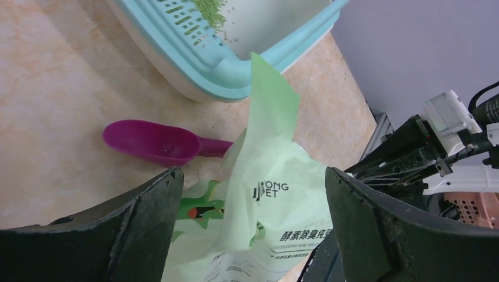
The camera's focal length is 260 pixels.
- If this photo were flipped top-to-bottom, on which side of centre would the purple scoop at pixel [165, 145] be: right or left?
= left
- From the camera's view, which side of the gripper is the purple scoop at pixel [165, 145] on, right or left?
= left
